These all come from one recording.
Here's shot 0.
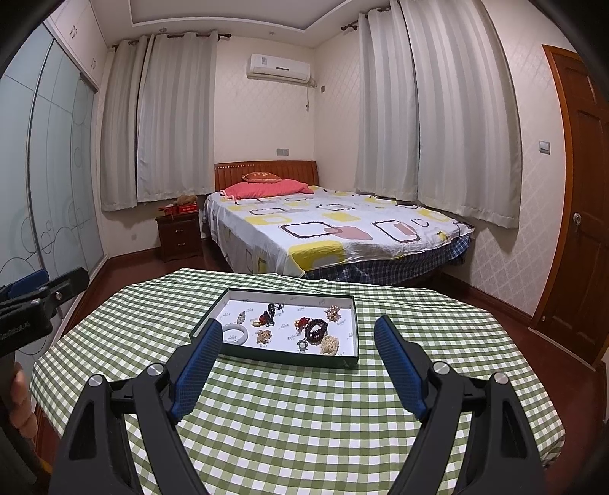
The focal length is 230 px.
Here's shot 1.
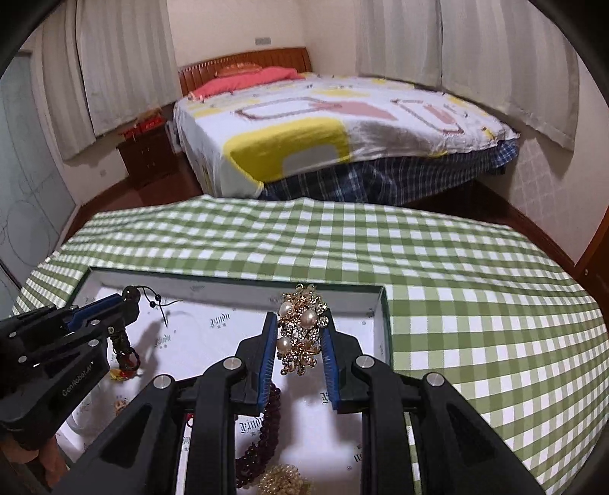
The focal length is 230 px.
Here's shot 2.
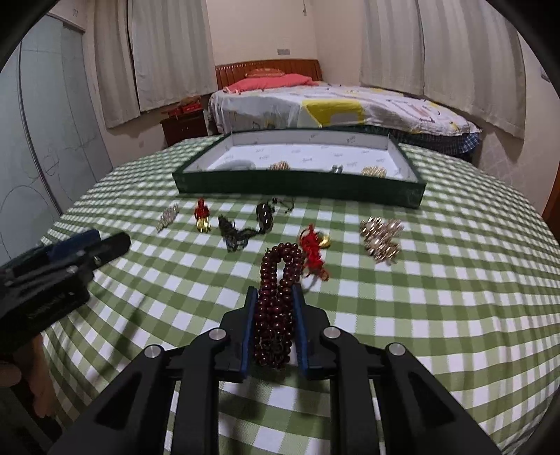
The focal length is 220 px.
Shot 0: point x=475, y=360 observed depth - 0.348 metres
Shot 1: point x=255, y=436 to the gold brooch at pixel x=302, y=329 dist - 0.086 metres
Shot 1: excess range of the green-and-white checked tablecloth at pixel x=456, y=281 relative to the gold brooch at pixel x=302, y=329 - 0.066 metres
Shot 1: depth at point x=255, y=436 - 0.121 metres
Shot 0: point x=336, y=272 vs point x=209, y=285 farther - point x=336, y=272
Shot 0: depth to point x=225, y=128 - 2.370 metres
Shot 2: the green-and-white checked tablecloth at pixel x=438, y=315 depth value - 0.118 metres
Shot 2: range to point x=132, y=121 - 1.794 metres
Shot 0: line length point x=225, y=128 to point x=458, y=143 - 2.430 metres
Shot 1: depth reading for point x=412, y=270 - 0.206 metres
